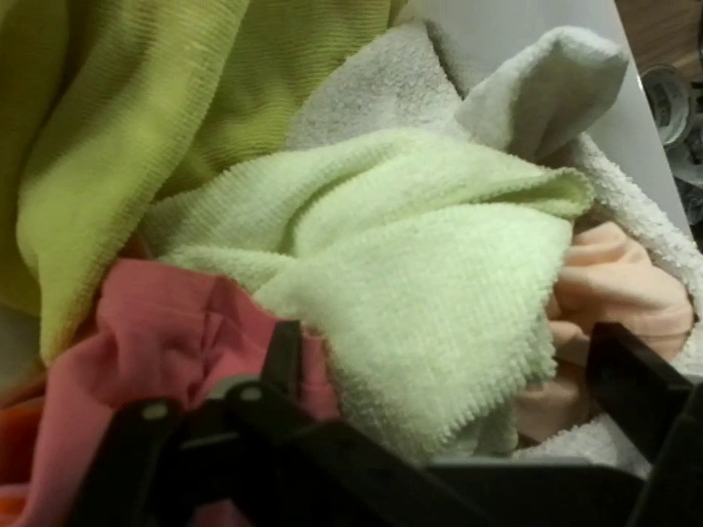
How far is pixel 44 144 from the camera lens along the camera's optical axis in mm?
165

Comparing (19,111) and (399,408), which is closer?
(399,408)

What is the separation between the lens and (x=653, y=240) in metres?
0.16

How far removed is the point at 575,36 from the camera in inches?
5.76

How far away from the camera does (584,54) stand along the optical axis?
14.6cm

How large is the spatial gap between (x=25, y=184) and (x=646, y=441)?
0.623ft

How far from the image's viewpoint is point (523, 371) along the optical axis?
0.13 meters

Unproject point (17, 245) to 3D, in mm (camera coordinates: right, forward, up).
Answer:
(-114, 182, 6)

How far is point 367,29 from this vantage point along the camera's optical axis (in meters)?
0.21

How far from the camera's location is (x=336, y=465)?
8.6 cm

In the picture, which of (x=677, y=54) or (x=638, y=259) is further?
(x=677, y=54)

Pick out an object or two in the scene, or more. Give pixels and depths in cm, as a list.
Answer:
- pale green towel [431,278]: 13.7 cm

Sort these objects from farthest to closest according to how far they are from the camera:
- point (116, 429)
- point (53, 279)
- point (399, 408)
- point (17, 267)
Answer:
point (17, 267), point (53, 279), point (399, 408), point (116, 429)

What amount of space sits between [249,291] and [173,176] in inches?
1.81

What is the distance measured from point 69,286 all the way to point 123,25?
74 mm

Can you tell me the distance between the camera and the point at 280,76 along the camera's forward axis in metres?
0.20

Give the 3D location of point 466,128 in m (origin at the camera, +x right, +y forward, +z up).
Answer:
(0.037, 0.175, 0.044)

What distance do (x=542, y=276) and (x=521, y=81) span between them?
0.198 feet
